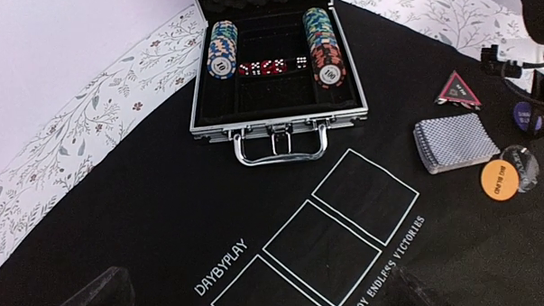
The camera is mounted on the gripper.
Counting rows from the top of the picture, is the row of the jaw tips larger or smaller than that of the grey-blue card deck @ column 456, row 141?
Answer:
The row number is larger for the jaw tips.
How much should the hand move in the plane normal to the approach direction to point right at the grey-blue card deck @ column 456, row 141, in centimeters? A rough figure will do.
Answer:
Move the gripper 22 cm to the right and 5 cm down.
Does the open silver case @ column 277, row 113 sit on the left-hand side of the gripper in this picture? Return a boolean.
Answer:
false
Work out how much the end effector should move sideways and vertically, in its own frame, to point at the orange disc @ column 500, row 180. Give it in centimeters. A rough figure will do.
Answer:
To line the gripper up with the orange disc @ column 500, row 180 in its own frame, it should move 28 cm to the right and 8 cm down.
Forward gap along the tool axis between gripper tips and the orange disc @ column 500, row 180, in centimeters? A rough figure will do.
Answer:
Still 16 cm.
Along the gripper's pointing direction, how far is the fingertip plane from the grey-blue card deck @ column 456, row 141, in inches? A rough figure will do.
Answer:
Approx. 8 in.
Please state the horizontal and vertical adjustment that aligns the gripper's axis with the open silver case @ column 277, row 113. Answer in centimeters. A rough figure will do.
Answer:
The in-plane displacement from the gripper axis to the open silver case @ column 277, row 113 amounts to 2 cm to the right and 4 cm down.
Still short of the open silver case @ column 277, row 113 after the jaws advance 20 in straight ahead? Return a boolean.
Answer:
false
